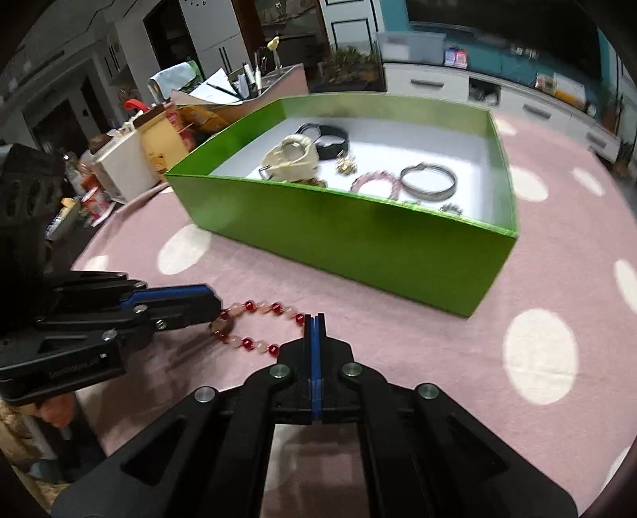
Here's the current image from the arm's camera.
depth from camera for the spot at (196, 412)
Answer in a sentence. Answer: The depth is 2.2 in.
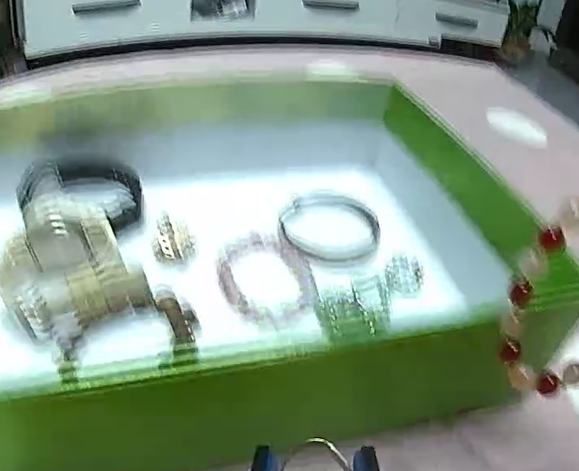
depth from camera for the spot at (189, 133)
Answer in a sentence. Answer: The depth is 11.9 in.
